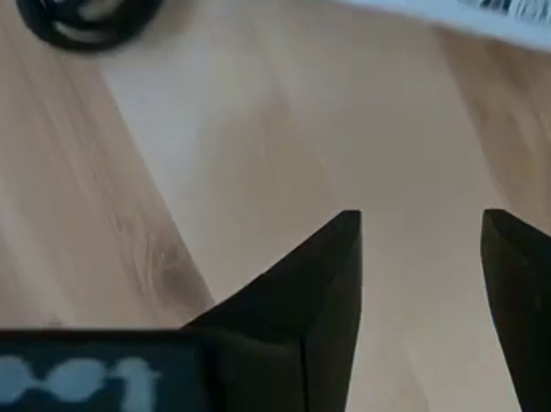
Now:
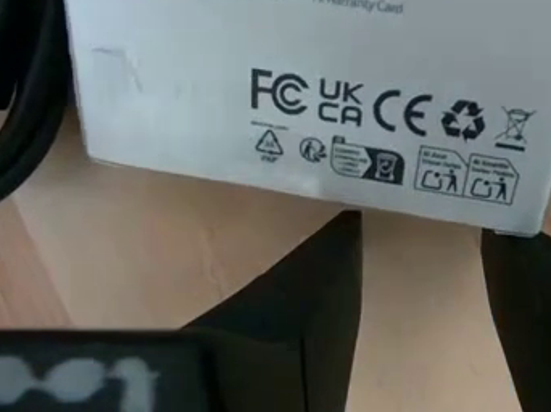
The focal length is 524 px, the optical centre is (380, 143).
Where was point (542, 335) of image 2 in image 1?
on the gripper
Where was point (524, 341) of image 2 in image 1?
on the gripper
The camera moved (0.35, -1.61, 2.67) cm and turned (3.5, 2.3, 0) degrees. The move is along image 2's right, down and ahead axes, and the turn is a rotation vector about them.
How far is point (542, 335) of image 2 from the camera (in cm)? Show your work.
In image 1: it moves with the camera, so can't triangulate
Depth by eye ≈ 7.7 cm
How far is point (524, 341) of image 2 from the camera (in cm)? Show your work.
In image 1: it moves with the camera, so can't triangulate
Depth by eye ≈ 8.3 cm
